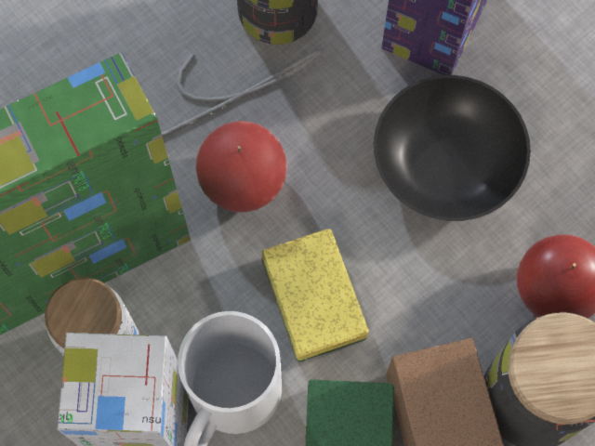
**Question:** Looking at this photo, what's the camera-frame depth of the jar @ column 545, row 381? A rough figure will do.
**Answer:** roughly 90 centimetres

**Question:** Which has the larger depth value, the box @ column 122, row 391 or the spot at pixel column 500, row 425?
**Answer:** the spot at pixel column 500, row 425

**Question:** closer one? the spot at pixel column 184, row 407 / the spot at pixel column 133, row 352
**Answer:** the spot at pixel column 133, row 352

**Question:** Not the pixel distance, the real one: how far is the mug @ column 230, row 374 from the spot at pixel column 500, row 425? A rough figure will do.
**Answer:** roughly 23 centimetres

